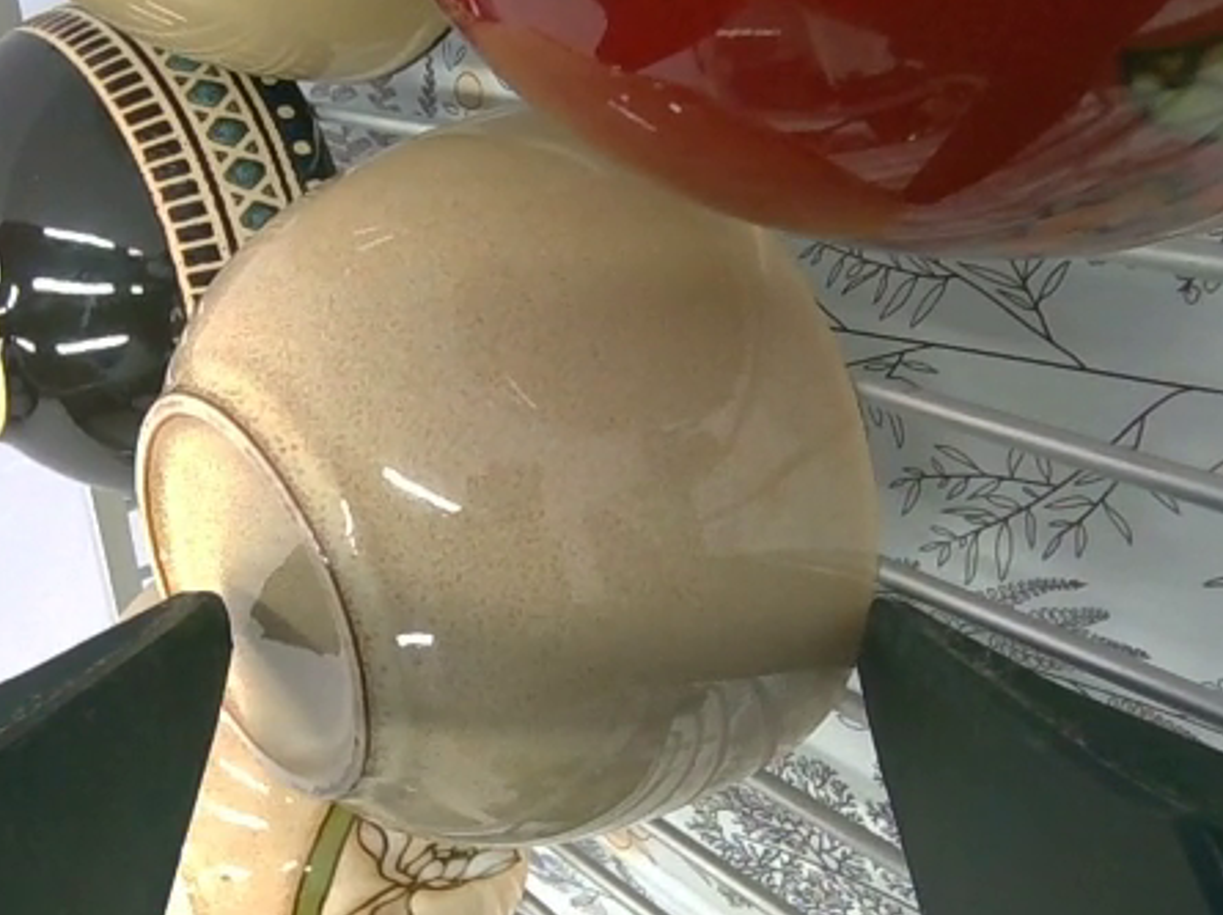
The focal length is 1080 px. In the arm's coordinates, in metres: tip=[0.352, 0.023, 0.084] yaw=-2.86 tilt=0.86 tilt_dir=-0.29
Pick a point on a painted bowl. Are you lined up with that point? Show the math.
Painted bowl: at (92, 171)
Where the gripper would land, going straight down: (540, 621)
Error right in the image ≈ -0.102 m
Error up in the image ≈ 0.049 m
Image right, in the arm's axes = (cos(yaw), sin(yaw)) = (cos(-2.86), sin(-2.86)) = (-0.961, -0.278)
Image up, in the arm's axes = (-sin(yaw), cos(yaw)) = (0.278, -0.961)
Move = error right * image right + error up * image up = -0.102 * (-0.961, -0.278) + 0.049 * (0.278, -0.961) = (0.112, -0.019) m
Goal = tip + move = (0.352, 0.023) + (0.112, -0.019) = (0.464, 0.004) m
Length of the move = sqrt(0.112^2 + (-0.019)^2) = 0.114 m
Lined up (within 0.02 m)? 0.114 >= 0.02, so no
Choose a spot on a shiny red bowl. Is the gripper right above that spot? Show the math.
Shiny red bowl: at (897, 34)
Where the gripper would land, going straight down: (540, 621)
Error right in the image ≈ 0.057 m
Error up in the image ≈ 0.078 m
Image right, in the arm's axes = (cos(yaw), sin(yaw)) = (cos(-2.86), sin(-2.86)) = (-0.961, -0.278)
Image up, in the arm's axes = (-sin(yaw), cos(yaw)) = (0.278, -0.961)
Move = error right * image right + error up * image up = 0.057 * (-0.961, -0.278) + 0.078 * (0.278, -0.961) = (-0.033, -0.091) m
Goal = tip + move = (0.352, 0.023) + (-0.033, -0.091) = (0.319, -0.068) m
Length of the move = sqrt((-0.033)^2 + (-0.091)^2) = 0.097 m
Lined up (within 0.02 m)? 0.097 >= 0.02, so no
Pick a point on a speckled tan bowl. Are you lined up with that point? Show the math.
Speckled tan bowl: at (501, 446)
Where the gripper would land, going straight down: (540, 621)
Error right in the image ≈ 0.012 m (measured parallel to the ground, though from here the point appears left of the landing spot)
Error up in the image ≈ 0.035 m
Image right, in the arm's axes = (cos(yaw), sin(yaw)) = (cos(-2.86), sin(-2.86)) = (-0.961, -0.278)
Image up, in the arm's axes = (-sin(yaw), cos(yaw)) = (0.278, -0.961)
Move = error right * image right + error up * image up = 0.012 * (-0.961, -0.278) + 0.035 * (0.278, -0.961) = (-0.002, -0.037) m
Goal = tip + move = (0.352, 0.023) + (-0.002, -0.037) = (0.350, -0.014) m
Length of the move = sqrt((-0.002)^2 + (-0.037)^2) = 0.037 m
Lined up (within 0.02 m)? 0.037 >= 0.02, so no
